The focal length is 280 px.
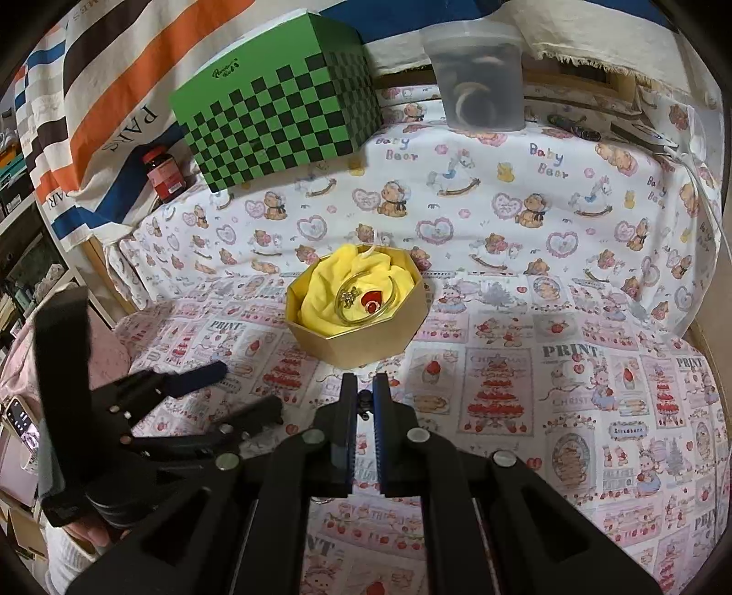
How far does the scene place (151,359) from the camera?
11.98 inches

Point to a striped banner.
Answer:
(91, 92)

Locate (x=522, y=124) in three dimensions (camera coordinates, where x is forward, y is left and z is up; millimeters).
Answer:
(181, -142, 166)

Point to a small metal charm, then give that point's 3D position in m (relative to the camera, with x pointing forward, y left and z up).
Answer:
(364,405), at (0.112, 0.000, -0.040)

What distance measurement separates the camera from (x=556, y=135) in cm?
16.4

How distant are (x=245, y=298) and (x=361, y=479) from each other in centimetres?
26.7

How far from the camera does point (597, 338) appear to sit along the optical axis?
177 mm

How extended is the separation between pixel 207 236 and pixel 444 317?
0.332 m

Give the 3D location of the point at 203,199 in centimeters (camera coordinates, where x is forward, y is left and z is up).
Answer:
(30.2, 21.0, 14.2)

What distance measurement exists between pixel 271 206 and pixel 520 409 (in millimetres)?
304

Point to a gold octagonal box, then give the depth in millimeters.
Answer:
[357, 338], 205 millimeters

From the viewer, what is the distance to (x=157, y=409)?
0.234 metres

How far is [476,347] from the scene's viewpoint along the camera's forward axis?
0.210 metres

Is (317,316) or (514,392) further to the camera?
(317,316)

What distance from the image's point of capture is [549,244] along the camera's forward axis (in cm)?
22.5

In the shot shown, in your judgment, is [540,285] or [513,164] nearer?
[513,164]

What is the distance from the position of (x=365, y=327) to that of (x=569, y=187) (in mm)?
210

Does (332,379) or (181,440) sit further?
(332,379)

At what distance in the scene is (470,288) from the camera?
0.259 metres

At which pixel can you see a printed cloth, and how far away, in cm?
(526, 219), 21.8 cm

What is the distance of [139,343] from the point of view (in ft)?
1.132
